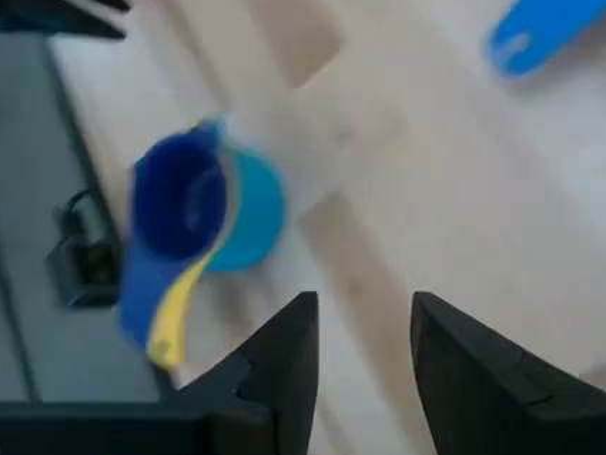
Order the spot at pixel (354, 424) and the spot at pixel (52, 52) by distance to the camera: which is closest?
spot at pixel (354, 424)
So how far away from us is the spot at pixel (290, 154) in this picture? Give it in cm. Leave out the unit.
30.7
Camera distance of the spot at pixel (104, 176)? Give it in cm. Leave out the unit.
40.5
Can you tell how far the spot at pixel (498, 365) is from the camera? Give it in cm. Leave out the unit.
6.8
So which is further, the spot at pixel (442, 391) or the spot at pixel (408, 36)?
spot at pixel (408, 36)
